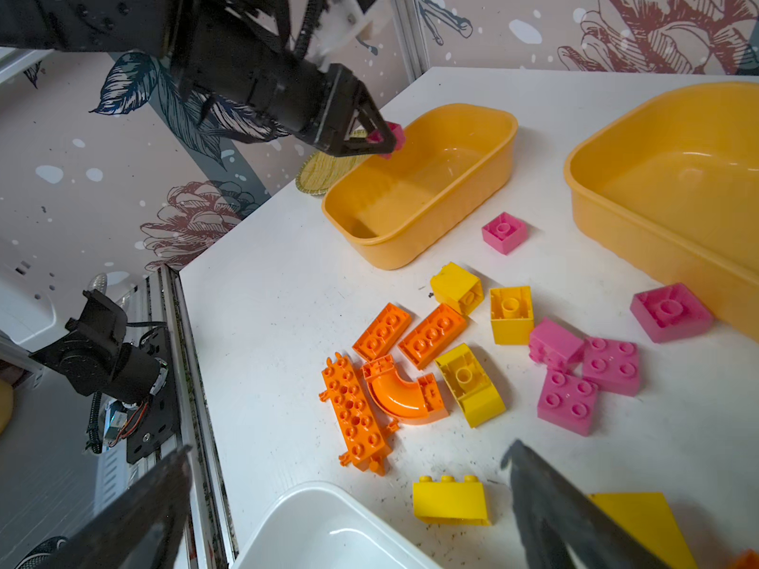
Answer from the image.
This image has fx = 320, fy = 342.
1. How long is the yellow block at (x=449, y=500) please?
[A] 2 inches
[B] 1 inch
A
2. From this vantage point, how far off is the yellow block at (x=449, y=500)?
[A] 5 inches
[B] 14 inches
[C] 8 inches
C
